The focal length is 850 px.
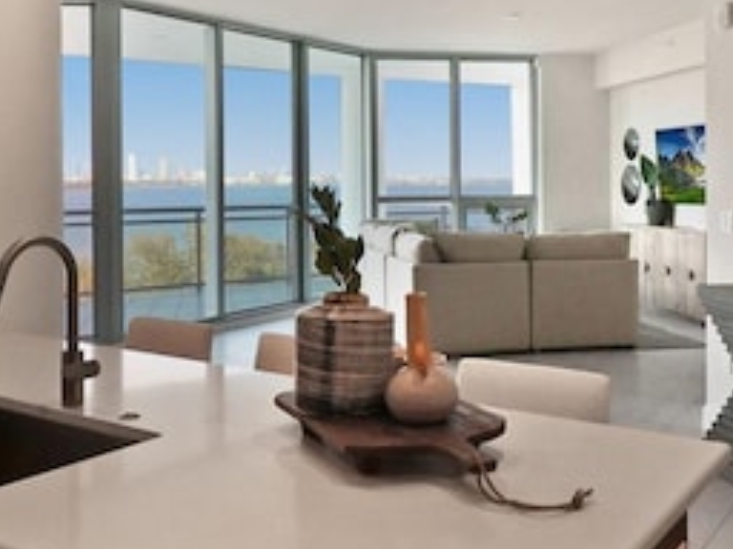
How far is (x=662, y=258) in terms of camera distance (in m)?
7.89

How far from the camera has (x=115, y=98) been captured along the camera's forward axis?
251 inches

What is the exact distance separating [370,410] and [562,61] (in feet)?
28.3

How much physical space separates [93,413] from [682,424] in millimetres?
3491

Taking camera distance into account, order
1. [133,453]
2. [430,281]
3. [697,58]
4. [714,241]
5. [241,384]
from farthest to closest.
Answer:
[697,58], [430,281], [714,241], [241,384], [133,453]

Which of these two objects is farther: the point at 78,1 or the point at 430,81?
the point at 430,81

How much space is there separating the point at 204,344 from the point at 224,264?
4.86 meters

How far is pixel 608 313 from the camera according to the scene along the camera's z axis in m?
6.28

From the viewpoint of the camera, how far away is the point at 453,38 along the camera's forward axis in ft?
27.3

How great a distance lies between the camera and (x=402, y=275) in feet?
21.0

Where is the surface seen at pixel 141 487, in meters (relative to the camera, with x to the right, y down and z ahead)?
(-0.34, 0.32, 1.32)

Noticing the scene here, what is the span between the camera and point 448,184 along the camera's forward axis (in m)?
9.40

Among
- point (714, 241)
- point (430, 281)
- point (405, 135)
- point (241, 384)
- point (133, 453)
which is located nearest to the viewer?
point (133, 453)

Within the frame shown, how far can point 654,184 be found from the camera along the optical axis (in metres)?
8.59

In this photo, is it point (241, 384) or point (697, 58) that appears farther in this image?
point (697, 58)

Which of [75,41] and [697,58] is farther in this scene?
[697,58]

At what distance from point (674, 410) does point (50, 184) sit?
3.42 m

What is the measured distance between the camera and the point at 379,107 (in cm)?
903

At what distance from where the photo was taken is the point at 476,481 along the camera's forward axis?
4.38 feet

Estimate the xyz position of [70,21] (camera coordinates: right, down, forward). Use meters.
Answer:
(-2.27, -1.95, 6.34)

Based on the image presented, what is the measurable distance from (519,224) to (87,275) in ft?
15.8

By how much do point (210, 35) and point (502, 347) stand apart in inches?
141

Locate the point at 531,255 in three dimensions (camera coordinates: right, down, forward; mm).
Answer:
(1192, -154, 6189)
